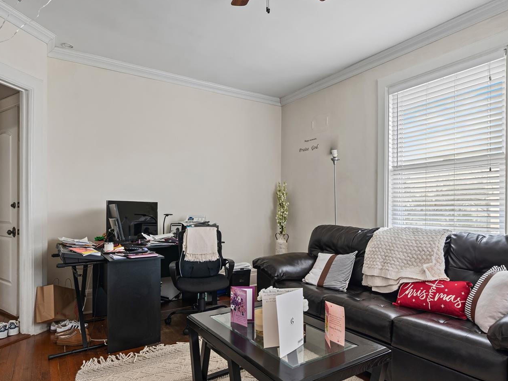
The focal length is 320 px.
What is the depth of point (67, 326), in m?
2.810
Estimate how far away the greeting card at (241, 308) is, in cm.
174.8
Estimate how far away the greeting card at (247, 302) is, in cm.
178.5
